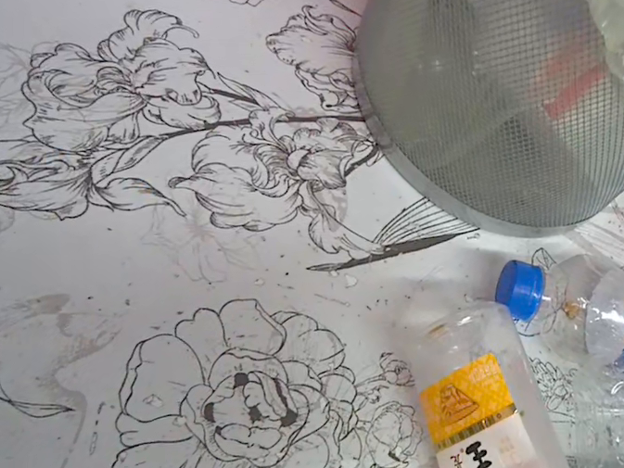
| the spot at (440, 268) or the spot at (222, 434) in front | the spot at (222, 434) |
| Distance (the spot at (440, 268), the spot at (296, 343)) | 9.6 centimeters |
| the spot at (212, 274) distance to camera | 34.7 centimeters |
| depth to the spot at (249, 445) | 31.2 centimeters |
